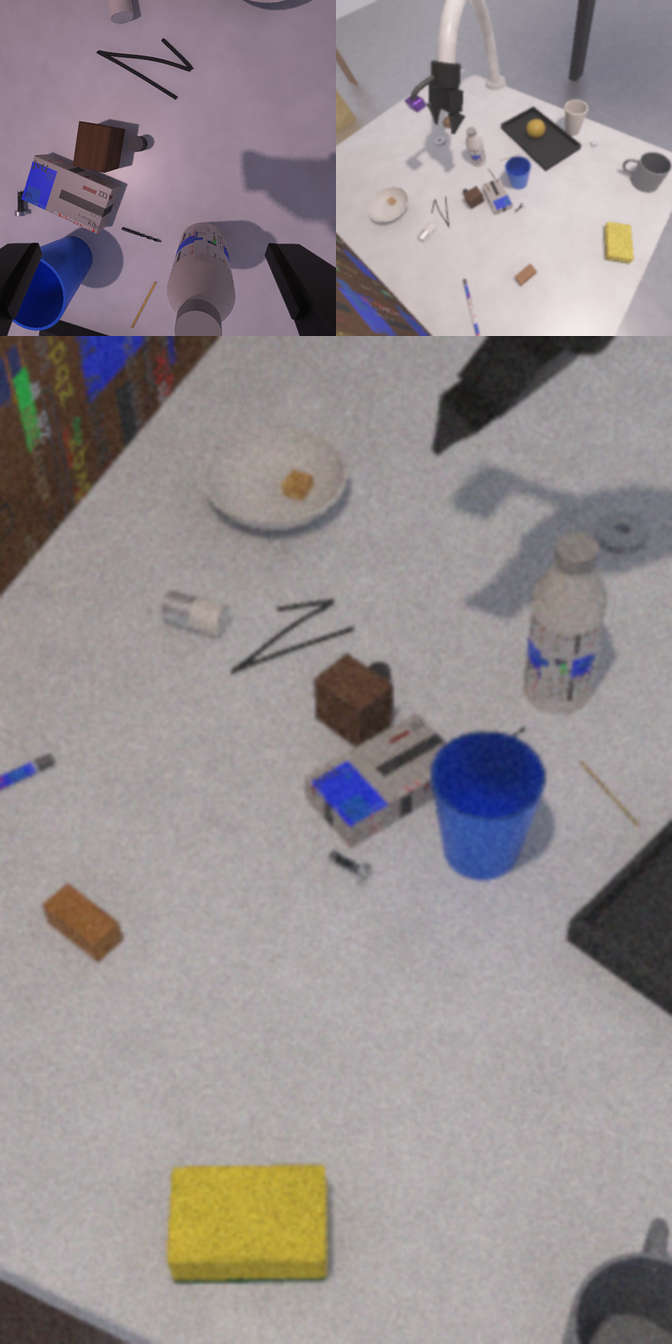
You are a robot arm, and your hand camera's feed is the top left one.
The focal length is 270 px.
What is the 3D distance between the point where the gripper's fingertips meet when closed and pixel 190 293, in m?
0.12

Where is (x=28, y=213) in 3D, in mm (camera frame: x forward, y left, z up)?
(351, 185, -60)

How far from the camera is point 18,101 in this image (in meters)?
0.34

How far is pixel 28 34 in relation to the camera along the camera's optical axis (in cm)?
32.6

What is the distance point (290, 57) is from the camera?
0.29 metres

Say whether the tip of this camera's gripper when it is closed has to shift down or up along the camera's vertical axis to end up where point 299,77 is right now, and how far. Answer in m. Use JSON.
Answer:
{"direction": "up", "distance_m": 0.120}

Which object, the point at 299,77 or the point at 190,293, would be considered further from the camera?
the point at 299,77

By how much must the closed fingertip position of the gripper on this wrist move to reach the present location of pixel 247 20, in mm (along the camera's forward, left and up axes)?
(199, -88, 182)

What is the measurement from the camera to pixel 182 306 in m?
0.18

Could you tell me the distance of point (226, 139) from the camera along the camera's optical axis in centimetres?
30.4

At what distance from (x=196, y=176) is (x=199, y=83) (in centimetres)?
10.4

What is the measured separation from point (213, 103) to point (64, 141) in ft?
0.61

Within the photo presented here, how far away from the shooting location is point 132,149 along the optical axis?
0.978 ft

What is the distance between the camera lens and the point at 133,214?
0.33 meters

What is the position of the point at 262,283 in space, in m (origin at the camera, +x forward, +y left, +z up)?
(0.314, -0.107, -0.131)

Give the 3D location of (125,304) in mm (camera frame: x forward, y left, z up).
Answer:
(342, 55, -173)

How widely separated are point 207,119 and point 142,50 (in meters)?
0.11

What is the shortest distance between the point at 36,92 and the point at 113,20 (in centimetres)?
13.0

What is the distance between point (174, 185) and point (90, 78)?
162mm

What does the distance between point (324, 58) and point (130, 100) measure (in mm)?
207

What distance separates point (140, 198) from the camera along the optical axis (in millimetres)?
325

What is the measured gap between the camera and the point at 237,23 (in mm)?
291
